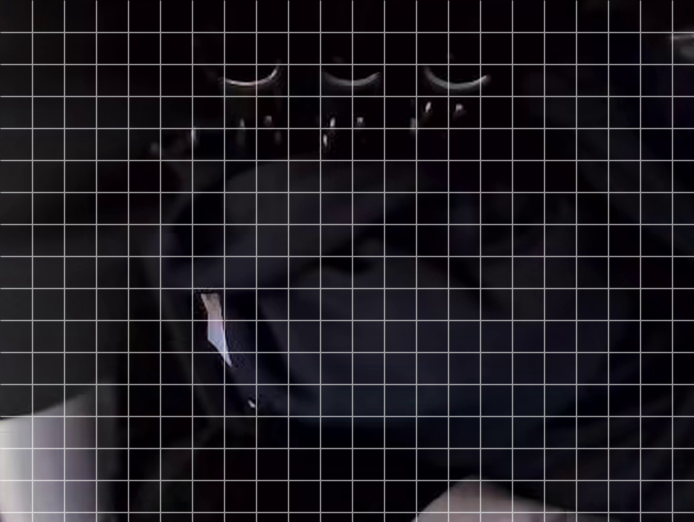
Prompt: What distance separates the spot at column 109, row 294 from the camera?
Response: 3.1 inches.

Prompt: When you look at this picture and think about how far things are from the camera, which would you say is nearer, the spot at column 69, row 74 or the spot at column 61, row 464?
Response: The spot at column 69, row 74.

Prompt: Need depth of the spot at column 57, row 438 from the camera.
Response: 3.3 inches.

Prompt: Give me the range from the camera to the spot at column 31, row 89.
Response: 2.3 inches.

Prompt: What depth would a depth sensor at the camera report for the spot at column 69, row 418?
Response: 3.3 inches.

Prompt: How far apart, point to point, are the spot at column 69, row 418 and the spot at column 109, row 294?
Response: 1.0 inches.

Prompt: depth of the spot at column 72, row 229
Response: 2.8 inches.

